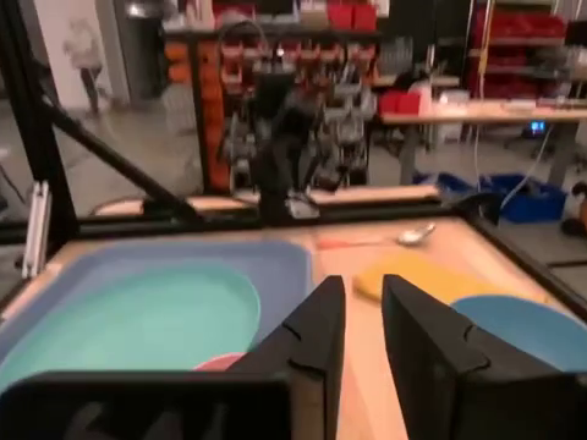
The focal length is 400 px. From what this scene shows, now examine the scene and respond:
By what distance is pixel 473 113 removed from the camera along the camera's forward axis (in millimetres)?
2365

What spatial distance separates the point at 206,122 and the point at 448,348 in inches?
104.01

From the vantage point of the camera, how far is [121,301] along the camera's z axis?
1.734 ft

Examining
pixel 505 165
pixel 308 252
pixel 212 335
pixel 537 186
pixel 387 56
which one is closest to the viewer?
pixel 212 335

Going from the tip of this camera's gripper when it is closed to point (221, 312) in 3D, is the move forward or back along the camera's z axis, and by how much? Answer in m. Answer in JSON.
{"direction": "forward", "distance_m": 0.395}

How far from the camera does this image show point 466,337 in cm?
6.6

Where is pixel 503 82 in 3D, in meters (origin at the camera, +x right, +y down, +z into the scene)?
(1.889, -1.240, 3.391)

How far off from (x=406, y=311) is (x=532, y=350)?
0.370m

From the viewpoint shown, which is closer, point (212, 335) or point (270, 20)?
point (212, 335)

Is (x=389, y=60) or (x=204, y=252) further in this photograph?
(x=389, y=60)

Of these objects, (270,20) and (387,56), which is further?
(387,56)

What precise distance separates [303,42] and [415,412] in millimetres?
2230

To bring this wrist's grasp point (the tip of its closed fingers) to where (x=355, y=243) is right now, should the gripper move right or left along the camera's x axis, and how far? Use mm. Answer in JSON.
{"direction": "right", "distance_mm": 86}

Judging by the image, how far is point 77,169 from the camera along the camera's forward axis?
11.934 ft

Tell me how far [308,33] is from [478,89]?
1862 mm

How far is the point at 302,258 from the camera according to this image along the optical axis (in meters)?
0.610

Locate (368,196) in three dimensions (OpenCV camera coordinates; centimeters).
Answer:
(16.1, -5.1, 82.6)

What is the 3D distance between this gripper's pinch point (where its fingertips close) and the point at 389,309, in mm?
16

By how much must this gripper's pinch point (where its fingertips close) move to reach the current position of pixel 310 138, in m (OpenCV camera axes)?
(0.006, -0.134, 0.449)

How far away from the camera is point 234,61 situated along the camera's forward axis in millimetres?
2215

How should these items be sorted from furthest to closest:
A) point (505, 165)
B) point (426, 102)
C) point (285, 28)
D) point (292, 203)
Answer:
point (505, 165) → point (426, 102) → point (285, 28) → point (292, 203)

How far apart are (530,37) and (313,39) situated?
263.6 cm

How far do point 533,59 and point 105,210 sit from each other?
13.179 feet

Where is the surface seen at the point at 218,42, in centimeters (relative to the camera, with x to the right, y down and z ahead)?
(-42.3, -101.0, 226.4)

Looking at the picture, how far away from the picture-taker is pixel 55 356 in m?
0.434

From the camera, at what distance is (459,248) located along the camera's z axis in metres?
0.626

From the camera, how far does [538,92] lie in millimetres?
3261
